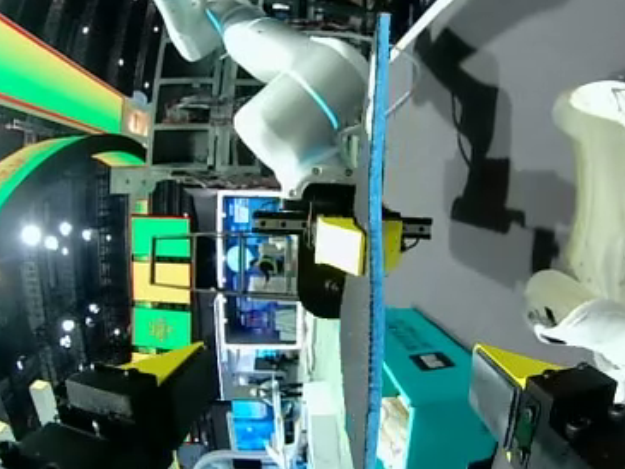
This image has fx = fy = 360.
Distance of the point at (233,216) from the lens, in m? 7.32 m.
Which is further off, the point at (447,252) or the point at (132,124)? The point at (132,124).
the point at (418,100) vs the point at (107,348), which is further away The point at (107,348).
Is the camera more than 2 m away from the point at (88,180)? Yep.
